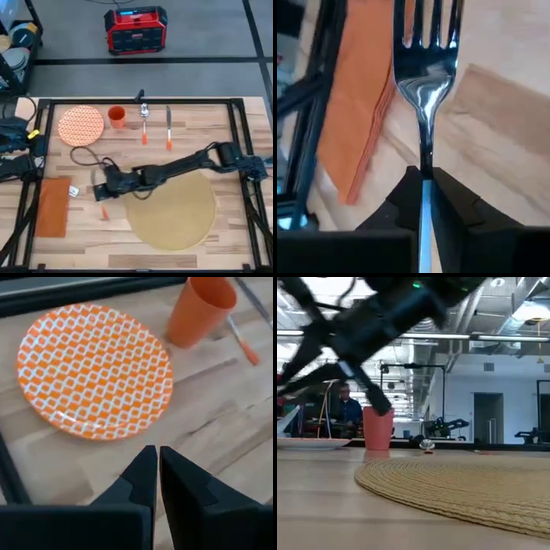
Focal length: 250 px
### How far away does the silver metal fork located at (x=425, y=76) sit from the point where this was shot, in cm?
~9.8 cm

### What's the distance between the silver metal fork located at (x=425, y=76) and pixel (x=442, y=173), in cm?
~3.9 cm

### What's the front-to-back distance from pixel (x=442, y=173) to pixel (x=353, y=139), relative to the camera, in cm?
~19.6 cm

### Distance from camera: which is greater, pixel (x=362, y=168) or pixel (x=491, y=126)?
pixel (x=362, y=168)

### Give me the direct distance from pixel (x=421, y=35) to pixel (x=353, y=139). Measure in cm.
~21.5 cm

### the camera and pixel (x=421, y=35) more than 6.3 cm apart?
yes

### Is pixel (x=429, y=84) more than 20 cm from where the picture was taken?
no

